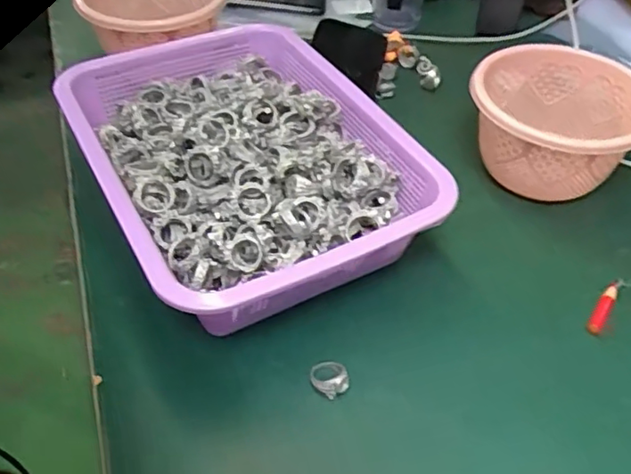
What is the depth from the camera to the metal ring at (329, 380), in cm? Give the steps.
Edge pixels: (309, 380), (349, 380)
Real size across the line of sight ≈ 2.6 cm
Apparent size = 349 - 309 = 40 px
Focal length ≈ 610 px
Depth = focal length · real size / apparent size = 610 · 2.6 / 40 = 39.6 cm
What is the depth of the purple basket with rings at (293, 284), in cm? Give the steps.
Edge pixels: (143, 274), (415, 139)
Real size across the line of sight ≈ 24.6 cm
Apparent size = √((415 - 143)² + (274 - 139)²) = 304 px
Depth = focal length · real size / apparent size = 610 · 24.6 / 304 = 49.4 cm
